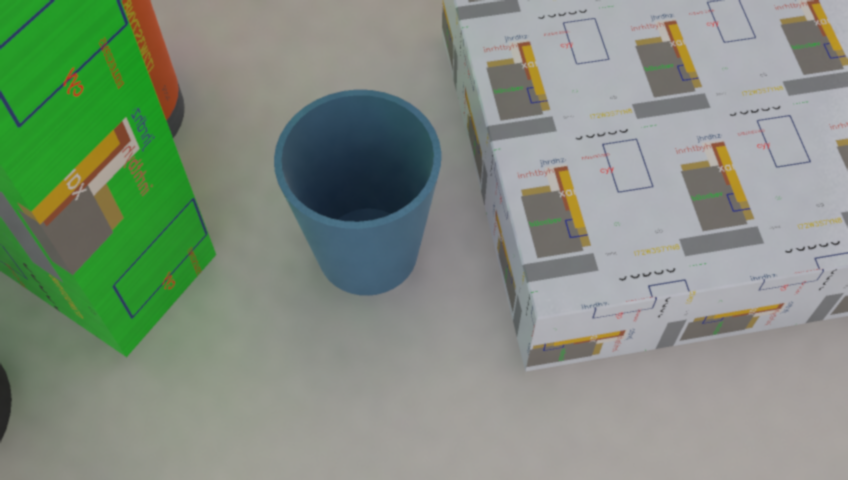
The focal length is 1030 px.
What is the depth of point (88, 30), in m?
0.314
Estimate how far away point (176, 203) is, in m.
0.412
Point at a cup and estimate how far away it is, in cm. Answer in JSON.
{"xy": [359, 181], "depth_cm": 45.7}
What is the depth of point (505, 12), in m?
0.466
